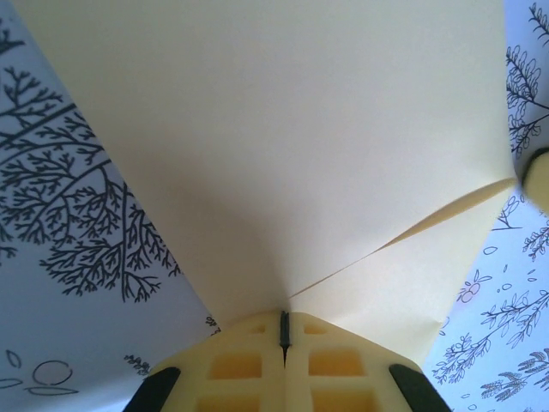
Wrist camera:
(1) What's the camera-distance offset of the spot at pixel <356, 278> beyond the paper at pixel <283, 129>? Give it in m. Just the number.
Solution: 0.023
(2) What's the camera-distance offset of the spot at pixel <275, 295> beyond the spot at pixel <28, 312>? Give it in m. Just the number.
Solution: 0.021
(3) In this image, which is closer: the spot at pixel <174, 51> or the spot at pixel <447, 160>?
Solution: spot at pixel <174, 51>
